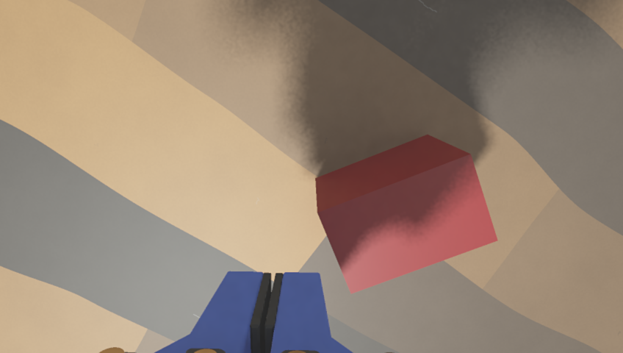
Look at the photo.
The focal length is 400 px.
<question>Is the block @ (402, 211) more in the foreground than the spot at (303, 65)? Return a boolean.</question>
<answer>true</answer>
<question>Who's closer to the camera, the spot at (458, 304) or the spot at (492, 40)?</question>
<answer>the spot at (492, 40)</answer>
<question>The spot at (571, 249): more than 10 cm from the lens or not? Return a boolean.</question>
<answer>true</answer>
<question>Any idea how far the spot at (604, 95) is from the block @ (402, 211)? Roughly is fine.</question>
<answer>10 cm</answer>
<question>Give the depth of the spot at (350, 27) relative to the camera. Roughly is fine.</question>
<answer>15 cm</answer>
